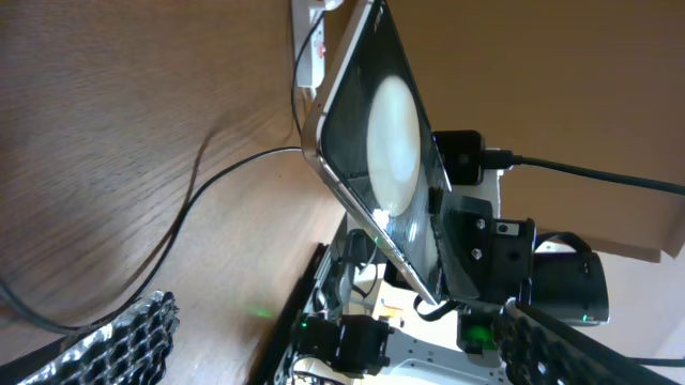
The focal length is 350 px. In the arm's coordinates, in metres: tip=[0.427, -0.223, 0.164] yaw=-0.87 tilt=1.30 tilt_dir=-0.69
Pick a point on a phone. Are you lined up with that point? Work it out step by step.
Phone: pixel (369, 149)
Where the gripper would land if lowered straight down: left of the image
Gap right in the image ≈ 0.041 m
Gap up in the image ≈ 0.040 m
Image right, in the arm's axes = (cos(yaw), sin(yaw)) = (cos(-0.87), sin(-0.87)) = (0.645, -0.764)
Image up, in the arm's axes = (-sin(yaw), cos(yaw)) = (0.764, 0.645)
Move = gap right × image right + gap up × image up = 0.041 × (0.645, -0.764) + 0.040 × (0.764, 0.645) = (0.057, -0.006) m
New position = tip + move = (0.427, -0.223) + (0.057, -0.006) = (0.484, -0.229) m
Length of the move = √(0.057² + (-0.006)²) = 0.057 m
Lined up (within 0.02 m)? 0.057 ≥ 0.02, so no
